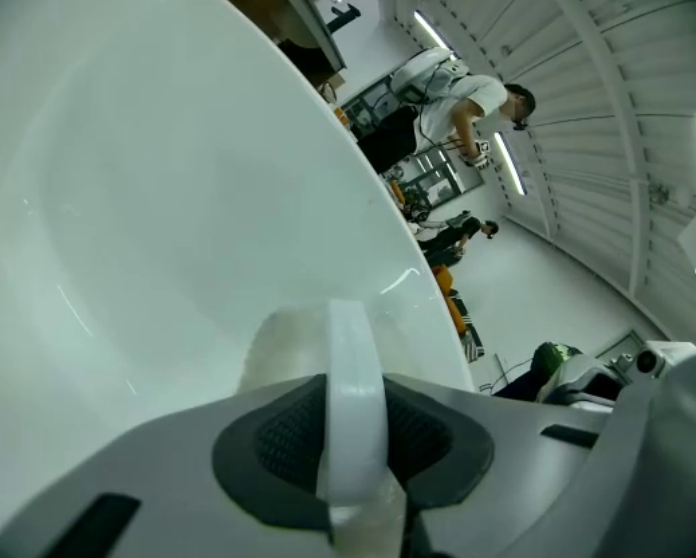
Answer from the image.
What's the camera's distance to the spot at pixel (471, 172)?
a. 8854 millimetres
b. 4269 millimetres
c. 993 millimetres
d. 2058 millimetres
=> b
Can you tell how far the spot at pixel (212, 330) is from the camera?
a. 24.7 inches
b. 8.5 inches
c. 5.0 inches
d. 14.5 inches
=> b
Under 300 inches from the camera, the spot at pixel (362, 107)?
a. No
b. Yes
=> b
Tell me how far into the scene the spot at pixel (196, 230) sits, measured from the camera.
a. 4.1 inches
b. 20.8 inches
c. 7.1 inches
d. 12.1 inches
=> c
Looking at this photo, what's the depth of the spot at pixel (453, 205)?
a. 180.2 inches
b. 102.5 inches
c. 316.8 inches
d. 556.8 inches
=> a
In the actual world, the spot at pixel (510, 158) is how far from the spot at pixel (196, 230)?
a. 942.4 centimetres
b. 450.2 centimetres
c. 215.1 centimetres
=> b
